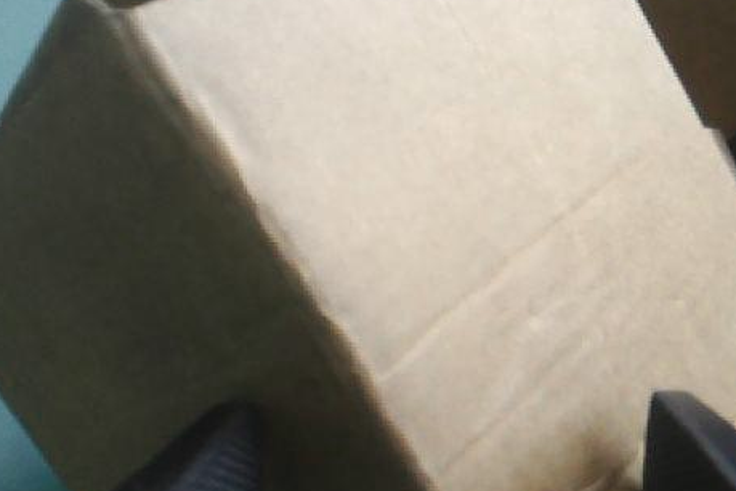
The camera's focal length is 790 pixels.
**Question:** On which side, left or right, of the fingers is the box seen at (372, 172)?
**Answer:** left

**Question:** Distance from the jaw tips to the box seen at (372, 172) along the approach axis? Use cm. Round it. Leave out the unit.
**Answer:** 1

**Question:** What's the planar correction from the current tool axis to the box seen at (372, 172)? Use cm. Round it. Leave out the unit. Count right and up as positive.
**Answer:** [-1, 4]

